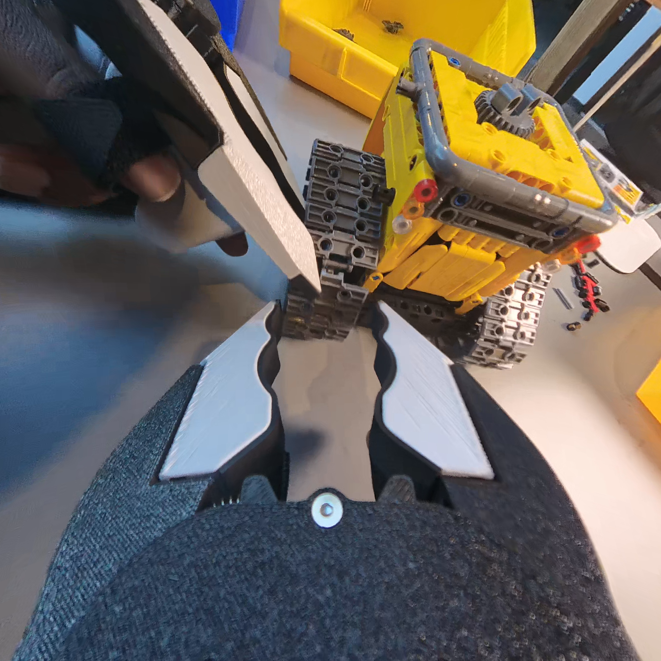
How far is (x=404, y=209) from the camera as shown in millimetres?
108

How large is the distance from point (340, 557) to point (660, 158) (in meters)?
2.343

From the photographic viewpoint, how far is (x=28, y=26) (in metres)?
0.076

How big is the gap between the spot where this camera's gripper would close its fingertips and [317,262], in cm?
2.8

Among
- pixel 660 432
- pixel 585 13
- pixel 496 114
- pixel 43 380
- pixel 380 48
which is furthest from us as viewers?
pixel 585 13

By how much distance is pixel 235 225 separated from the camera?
0.108m

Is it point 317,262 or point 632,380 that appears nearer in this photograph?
point 317,262

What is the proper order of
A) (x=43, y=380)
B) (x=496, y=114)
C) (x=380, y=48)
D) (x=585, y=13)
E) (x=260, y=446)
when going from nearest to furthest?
1. (x=260, y=446)
2. (x=496, y=114)
3. (x=43, y=380)
4. (x=380, y=48)
5. (x=585, y=13)

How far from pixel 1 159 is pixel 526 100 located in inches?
8.08

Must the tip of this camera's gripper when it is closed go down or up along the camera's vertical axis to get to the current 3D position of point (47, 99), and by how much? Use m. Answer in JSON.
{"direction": "up", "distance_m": 0.053}

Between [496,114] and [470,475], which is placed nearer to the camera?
[470,475]

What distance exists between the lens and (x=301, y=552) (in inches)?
1.82

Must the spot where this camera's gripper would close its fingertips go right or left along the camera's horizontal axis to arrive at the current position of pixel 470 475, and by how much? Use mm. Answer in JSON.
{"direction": "right", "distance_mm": 31}

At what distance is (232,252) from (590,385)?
0.987ft

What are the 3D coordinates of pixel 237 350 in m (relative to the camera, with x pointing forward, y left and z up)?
(0.098, 0.033, -0.007)

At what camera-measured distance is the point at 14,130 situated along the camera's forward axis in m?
0.099

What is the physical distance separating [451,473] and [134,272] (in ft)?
0.615

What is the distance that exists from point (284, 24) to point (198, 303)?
0.891 ft

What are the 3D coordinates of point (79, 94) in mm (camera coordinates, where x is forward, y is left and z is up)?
(82, 74, 70)

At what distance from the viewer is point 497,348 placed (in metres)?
0.171

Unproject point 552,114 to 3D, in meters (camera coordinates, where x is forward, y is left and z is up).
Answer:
(0.130, -0.104, 0.101)

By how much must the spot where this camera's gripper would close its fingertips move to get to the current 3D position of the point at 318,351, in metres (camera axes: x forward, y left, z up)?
(0.024, 0.008, -0.028)

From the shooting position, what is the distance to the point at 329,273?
5.14 inches

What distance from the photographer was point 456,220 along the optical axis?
0.109 meters

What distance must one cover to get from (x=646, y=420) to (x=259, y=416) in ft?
1.095

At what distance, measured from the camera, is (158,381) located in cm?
14.5

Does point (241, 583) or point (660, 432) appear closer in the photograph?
point (241, 583)
